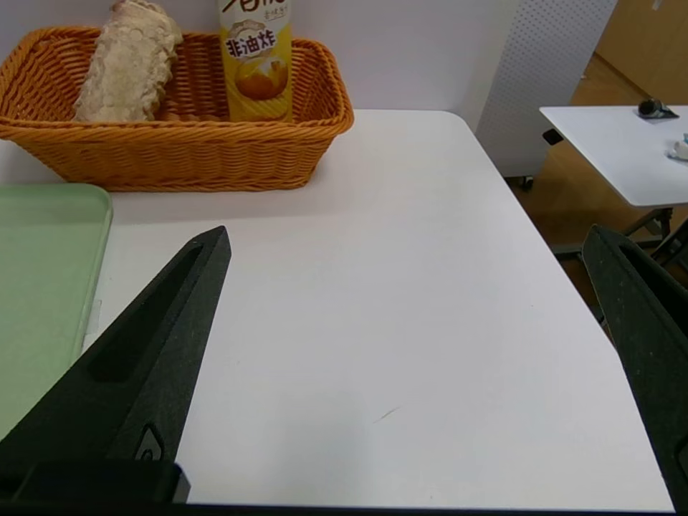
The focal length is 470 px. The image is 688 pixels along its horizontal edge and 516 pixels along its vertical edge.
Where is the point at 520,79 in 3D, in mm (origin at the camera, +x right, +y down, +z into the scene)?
(572, -579, 1486)

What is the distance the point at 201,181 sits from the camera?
0.45 meters

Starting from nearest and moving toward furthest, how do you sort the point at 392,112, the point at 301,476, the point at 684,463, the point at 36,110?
the point at 684,463 → the point at 301,476 → the point at 36,110 → the point at 392,112

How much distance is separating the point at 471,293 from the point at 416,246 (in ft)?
0.23

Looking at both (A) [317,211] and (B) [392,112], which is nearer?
(A) [317,211]

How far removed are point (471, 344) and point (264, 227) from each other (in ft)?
0.69

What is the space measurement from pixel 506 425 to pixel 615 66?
3329 mm

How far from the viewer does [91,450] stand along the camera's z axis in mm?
69

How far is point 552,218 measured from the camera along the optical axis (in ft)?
5.74

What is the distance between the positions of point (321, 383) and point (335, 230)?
163mm

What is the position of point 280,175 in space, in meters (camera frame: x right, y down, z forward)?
(-0.060, -0.079, 0.449)

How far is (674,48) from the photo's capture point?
8.152ft

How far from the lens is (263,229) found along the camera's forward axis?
1.414 ft

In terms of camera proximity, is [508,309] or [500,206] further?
[500,206]

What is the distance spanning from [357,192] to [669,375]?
0.42 m

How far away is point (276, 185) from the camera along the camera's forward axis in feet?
1.52

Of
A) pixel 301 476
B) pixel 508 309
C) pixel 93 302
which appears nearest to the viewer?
pixel 301 476

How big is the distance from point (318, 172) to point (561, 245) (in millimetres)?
1397

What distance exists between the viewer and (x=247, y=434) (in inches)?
11.54

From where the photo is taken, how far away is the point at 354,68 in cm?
56.9

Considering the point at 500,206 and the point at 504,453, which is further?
the point at 500,206

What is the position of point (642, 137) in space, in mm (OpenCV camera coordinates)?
(770, -312, 1165)

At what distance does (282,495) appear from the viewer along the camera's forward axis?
10.57 inches
